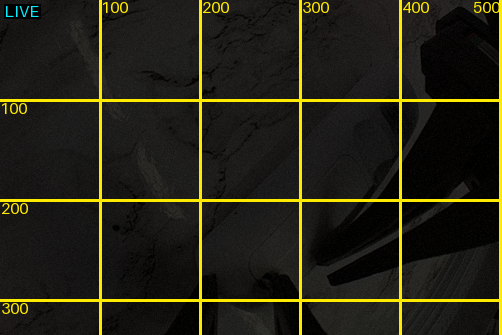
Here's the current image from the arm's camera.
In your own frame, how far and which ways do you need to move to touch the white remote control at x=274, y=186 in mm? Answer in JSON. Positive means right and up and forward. {"right_mm": 11, "up_mm": 29, "forward_mm": 26}
